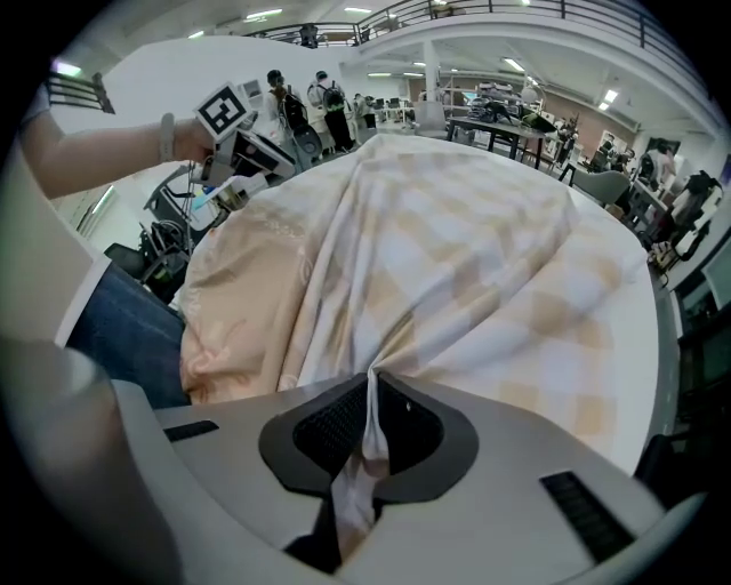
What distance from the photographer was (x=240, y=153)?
18.8cm

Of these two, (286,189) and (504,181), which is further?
(286,189)

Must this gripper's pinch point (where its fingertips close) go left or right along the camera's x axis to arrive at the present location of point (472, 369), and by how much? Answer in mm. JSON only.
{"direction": "right", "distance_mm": 80}

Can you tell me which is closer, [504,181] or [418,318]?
[418,318]

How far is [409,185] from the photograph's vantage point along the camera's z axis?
251 mm

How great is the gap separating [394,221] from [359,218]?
0.156 ft

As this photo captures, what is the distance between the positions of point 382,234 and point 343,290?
0.08 metres

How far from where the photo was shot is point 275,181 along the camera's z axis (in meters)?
2.35

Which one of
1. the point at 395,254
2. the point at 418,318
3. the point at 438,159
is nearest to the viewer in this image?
the point at 418,318

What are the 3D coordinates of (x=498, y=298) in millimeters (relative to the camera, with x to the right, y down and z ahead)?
(111, 6, 136)

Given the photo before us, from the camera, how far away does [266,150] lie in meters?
0.20

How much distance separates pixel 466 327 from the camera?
5.14 inches

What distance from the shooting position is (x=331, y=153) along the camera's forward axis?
2.88 meters

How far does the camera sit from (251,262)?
21.6cm

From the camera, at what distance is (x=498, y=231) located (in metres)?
0.17

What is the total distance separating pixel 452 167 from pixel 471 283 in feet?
0.91

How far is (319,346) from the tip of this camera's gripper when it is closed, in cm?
5.9

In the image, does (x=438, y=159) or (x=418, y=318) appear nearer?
(x=418, y=318)

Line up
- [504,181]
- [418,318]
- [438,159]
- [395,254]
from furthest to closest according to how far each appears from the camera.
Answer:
[438,159]
[504,181]
[395,254]
[418,318]

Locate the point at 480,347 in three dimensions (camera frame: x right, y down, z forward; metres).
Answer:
(0.081, 0.043, 0.118)

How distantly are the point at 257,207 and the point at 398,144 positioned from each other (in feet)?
1.31

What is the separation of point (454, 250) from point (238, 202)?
10.637 feet

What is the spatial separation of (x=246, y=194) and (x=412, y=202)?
326.7cm

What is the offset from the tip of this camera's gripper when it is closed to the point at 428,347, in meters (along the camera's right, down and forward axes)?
(0.049, -0.009, 0.021)

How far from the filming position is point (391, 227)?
204 mm

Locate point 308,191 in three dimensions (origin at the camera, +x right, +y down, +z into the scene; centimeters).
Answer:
(-12.6, -19.1, 28.7)
